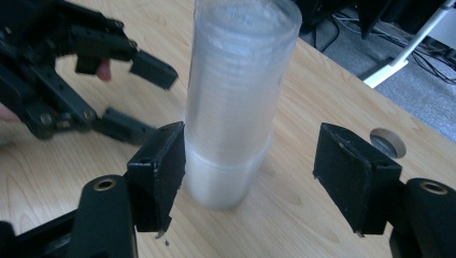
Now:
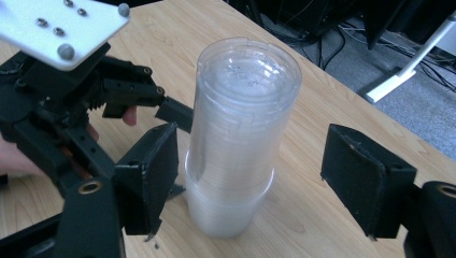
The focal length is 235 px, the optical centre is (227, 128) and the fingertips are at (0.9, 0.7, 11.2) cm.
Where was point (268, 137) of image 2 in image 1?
[268, 82]
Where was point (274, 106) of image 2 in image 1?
[274, 44]
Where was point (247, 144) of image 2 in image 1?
[247, 90]
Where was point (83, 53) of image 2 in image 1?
out of view
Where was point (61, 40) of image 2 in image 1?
out of view
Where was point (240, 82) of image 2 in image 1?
[239, 21]
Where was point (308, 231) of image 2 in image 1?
[304, 203]
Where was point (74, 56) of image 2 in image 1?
out of view
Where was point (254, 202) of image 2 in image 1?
[252, 163]
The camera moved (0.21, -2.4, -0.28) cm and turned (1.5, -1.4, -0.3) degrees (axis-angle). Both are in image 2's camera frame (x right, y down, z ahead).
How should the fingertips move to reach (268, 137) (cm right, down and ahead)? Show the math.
Same point in image 1: (268, 82)
Lens distortion: small
Without the rotation = (268, 82) rotated by (-1.5, 1.4, 0.3) degrees = (274, 88)
Parallax in y = 88 − 137 = -49 px
Pixels from centre = 88 − 128 = -40 px
Depth = (focal length × move down − pixels from centre × move ahead) / parallax = (235 × (-2.4) − (-40) × (-0.28)) / (-49) = (-564 − 11.2) / (-49) = -575.2 / (-49) = 11.7 cm
Right of the camera = (x − centre x) × depth / focal length = (268 − 227) × 11.7 / 235 = 2.0 cm
Down from the camera = (y − centre y) × depth / focal length = (137 − 128) × 11.7 / 235 = 0.4 cm
From the fingertips = (right, down, depth) − fingertips = (2.0, 0.4, 11.7) − (0.9, 0.7, 11.2) = (1.1, -0.3, 0.5) cm
If I closed now, would that point be between the fingertips? maybe
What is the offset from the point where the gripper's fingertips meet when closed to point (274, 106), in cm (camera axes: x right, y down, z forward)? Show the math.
Same point in image 1: (274, 44)
Lens distortion: small
Without the rotation = (274, 44) rotated by (-1.5, 1.4, 0.3) degrees = (280, 51)
Parallax in y = 51 − 106 = -55 px
Pixels from centre = 51 − 128 = -77 px
Depth = (focal length × move down − pixels from centre × move ahead) / parallax = (235 × (-2.4) − (-77) × (-0.28)) / (-55) = (-564 − 21.56) / (-55) = -585.56 / (-55) = 10.6 cm
Right of the camera = (x − centre x) × depth / focal length = (274 − 227) × 10.6 / 235 = 2.1 cm
Down from the camera = (y − centre y) × depth / focal length = (106 − 128) × 10.6 / 235 = -1.0 cm
From the fingertips = (right, down, depth) − fingertips = (2.1, -1.0, 10.6) − (0.9, 0.7, 11.2) = (1.2, -1.7, -0.6) cm
If I closed now, would that point be between the fingertips? maybe
